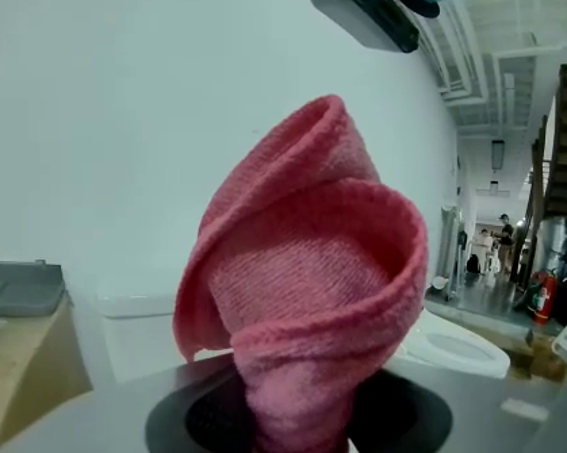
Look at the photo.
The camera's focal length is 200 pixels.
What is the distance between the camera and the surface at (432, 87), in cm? 159.8 centimetres or so.
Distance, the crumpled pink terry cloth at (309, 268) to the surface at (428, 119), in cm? roughly 210.6 centimetres
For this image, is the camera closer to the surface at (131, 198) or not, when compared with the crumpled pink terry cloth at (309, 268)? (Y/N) N
